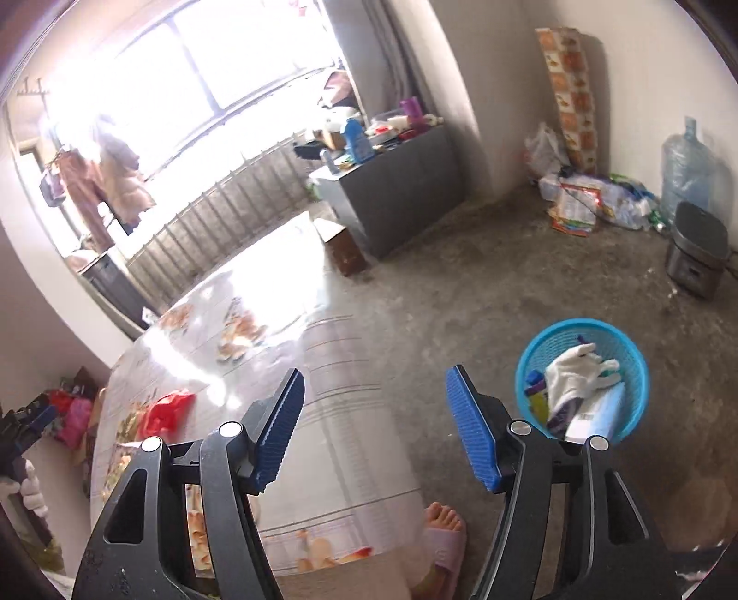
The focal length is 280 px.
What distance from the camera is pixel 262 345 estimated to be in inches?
12.46

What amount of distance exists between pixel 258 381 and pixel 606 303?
0.872 m

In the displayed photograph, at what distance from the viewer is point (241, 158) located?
6.048ft

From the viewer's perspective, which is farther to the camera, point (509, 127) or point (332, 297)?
point (509, 127)

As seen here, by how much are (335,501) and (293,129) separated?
2390 millimetres

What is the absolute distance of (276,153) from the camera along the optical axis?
194.3 cm

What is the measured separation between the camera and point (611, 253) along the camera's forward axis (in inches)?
28.44

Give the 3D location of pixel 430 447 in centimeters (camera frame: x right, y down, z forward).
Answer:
(12.3, 33.9, 59.5)

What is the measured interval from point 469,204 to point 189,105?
2.315m

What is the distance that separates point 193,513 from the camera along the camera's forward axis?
0.576ft

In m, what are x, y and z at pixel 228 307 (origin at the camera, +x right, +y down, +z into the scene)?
(-0.249, 0.006, 0.423)

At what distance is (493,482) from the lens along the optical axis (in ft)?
0.204

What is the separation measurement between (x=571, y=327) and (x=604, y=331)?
2.76 inches

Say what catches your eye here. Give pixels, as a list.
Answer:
- blue basket (639, 369)

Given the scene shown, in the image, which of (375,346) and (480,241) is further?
(480,241)

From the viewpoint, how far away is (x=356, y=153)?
95.0cm

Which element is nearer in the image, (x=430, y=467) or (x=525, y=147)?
(x=430, y=467)

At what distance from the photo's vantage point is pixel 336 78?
1211mm
